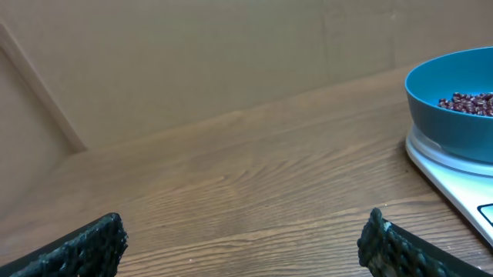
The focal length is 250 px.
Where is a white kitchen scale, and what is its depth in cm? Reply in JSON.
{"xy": [461, 176], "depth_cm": 25.6}
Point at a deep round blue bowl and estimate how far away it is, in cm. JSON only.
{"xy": [457, 72], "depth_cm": 31.6}
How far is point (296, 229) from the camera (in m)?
0.285
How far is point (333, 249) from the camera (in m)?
0.253
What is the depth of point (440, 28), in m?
0.540
